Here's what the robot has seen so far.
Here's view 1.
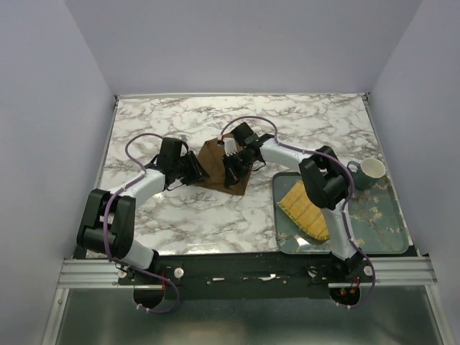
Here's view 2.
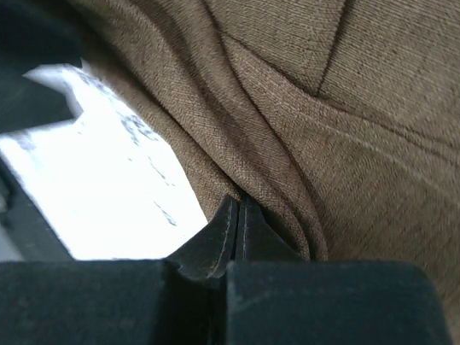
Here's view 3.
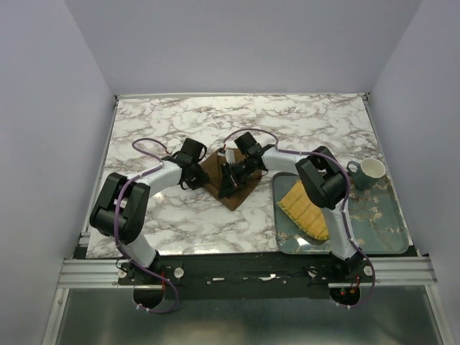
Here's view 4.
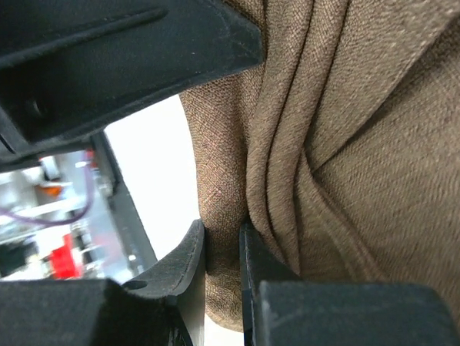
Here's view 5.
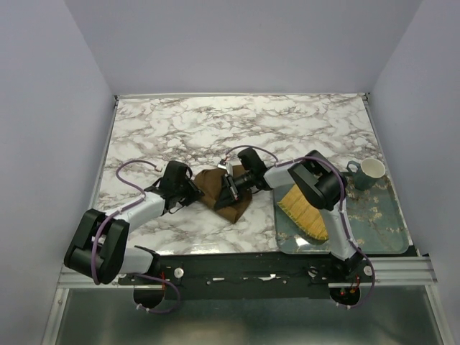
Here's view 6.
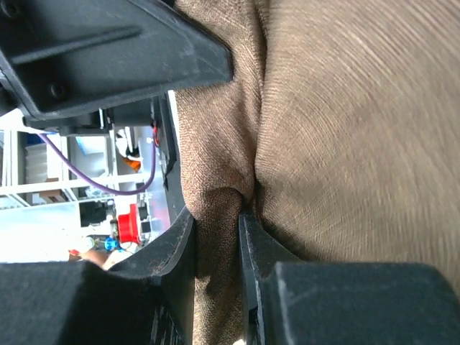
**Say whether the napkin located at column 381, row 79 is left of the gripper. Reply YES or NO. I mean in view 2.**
NO

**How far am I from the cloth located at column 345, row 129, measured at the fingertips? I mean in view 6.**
3.4 in

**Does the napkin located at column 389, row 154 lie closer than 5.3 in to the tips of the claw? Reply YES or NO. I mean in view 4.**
YES

